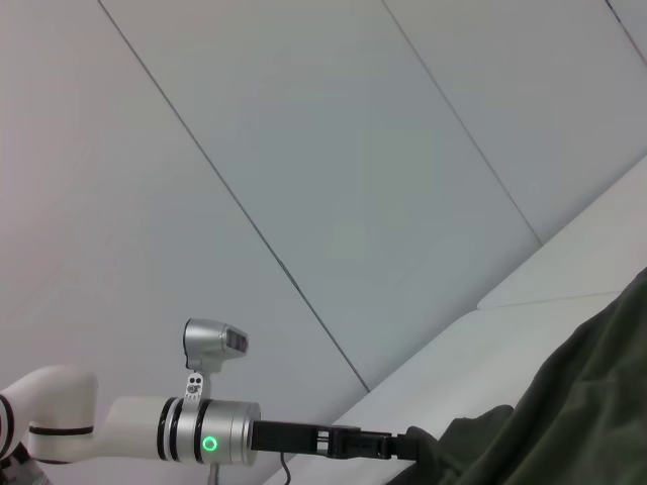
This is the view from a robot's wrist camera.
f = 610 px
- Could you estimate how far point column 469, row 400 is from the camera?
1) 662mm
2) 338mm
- 1)
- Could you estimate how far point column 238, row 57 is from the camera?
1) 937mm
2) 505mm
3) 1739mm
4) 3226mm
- 1)
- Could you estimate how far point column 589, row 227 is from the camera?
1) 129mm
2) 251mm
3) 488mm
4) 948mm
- 4)
